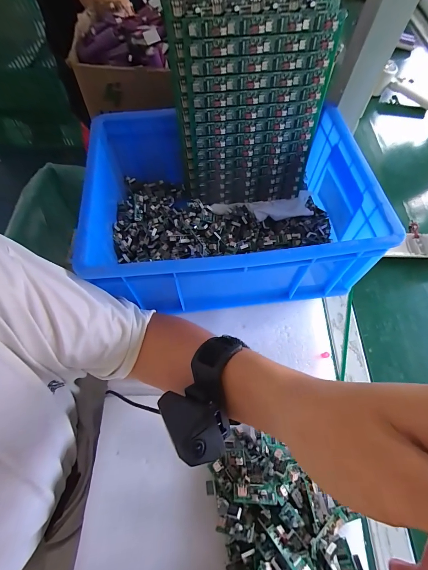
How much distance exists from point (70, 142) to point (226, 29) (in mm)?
1736

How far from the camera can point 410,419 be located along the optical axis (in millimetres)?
106

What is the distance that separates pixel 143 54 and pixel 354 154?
33.8 cm

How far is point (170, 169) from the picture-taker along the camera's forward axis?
449mm

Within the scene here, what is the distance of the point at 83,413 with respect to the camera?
0.401m

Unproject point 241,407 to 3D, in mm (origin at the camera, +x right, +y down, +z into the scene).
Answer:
(19, 84, 190)

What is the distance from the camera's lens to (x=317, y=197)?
0.455 meters

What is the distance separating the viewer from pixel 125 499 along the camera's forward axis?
0.285 meters

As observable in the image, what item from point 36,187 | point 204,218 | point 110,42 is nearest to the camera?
point 204,218

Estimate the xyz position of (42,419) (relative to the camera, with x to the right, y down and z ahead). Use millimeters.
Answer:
(-150, 117, 244)

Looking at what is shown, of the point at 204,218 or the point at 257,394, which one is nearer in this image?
the point at 257,394

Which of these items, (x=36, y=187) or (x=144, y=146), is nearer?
(x=144, y=146)

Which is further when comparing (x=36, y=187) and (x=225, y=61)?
(x=36, y=187)

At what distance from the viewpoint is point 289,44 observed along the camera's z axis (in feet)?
0.960

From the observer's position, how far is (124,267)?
26.7 cm

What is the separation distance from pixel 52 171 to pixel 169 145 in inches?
33.53

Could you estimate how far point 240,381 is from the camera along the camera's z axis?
0.185 metres

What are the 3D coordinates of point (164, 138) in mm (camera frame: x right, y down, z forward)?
(-71, -213, 404)

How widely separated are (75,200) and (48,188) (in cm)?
9.9

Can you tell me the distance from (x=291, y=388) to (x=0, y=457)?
211mm

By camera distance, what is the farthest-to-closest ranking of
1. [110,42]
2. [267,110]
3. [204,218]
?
[110,42], [204,218], [267,110]

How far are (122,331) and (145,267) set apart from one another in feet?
0.218

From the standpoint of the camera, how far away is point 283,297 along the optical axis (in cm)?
38.6
